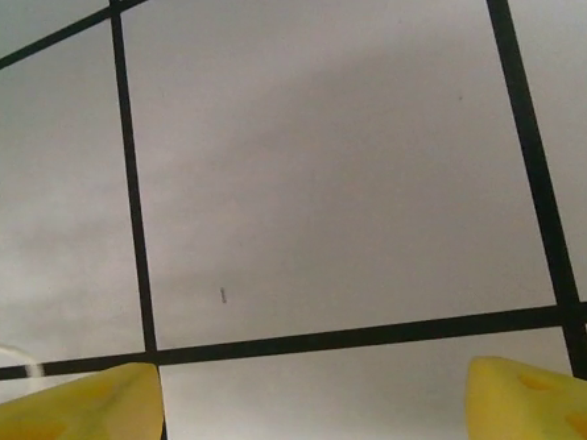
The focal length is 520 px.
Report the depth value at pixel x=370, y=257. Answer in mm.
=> 113
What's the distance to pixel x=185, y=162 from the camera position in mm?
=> 136
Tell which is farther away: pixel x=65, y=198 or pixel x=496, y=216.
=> pixel x=65, y=198
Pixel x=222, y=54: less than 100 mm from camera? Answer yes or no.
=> no
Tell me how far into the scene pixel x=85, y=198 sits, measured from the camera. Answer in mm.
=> 151
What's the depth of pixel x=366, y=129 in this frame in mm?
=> 115
